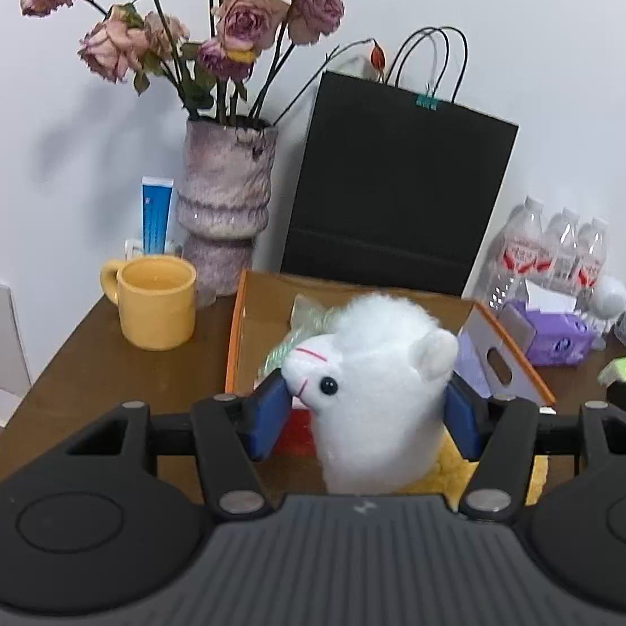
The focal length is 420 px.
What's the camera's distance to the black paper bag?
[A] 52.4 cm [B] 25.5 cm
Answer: [A] 52.4 cm
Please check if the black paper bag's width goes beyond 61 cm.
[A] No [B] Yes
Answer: [A] No
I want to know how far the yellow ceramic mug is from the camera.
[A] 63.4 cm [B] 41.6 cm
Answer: [B] 41.6 cm
